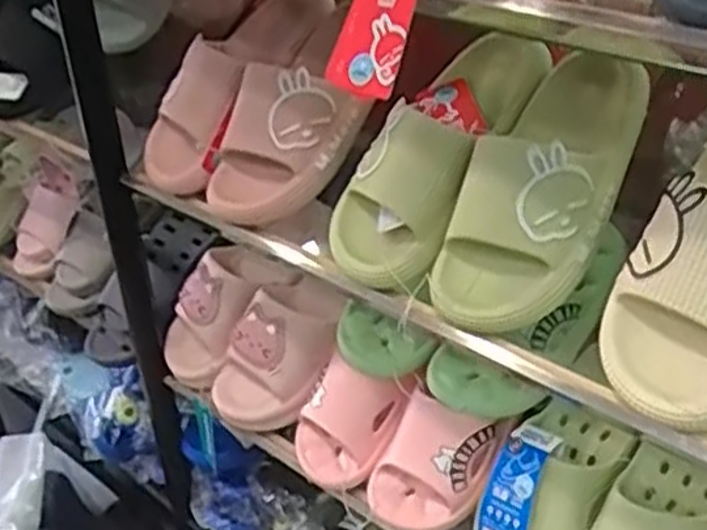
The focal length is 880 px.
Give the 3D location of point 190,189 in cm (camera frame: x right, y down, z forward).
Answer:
(-16.1, -7.5, 87.8)

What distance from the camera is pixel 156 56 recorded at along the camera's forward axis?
107.3 centimetres

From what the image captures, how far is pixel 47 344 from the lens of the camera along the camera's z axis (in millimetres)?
1341

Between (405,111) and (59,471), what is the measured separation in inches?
33.77

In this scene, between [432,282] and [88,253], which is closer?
[432,282]

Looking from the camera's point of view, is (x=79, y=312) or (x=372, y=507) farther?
(x=79, y=312)

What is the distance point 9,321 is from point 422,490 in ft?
2.59

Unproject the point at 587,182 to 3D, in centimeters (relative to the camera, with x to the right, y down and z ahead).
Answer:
(17.3, -6.1, 65.0)

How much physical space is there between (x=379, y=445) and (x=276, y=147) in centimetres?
31.1

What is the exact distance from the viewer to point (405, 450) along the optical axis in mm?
850

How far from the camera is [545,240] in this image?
25.14 inches

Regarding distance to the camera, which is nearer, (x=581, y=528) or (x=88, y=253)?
(x=581, y=528)

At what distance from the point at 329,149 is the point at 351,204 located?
7.8cm

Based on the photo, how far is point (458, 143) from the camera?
687 mm

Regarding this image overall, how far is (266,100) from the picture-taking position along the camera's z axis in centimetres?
79.7

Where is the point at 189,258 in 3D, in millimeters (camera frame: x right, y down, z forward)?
(-202, -8, 1094)

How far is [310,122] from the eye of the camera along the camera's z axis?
79.5 cm

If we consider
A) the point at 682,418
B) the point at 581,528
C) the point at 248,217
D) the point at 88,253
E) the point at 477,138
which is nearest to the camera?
the point at 682,418

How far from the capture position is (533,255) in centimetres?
64.6

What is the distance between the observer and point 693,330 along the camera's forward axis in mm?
564

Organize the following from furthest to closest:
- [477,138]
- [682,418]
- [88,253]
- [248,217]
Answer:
[88,253] > [248,217] > [477,138] > [682,418]

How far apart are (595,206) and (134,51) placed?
24.37 inches

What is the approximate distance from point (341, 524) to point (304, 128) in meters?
0.52
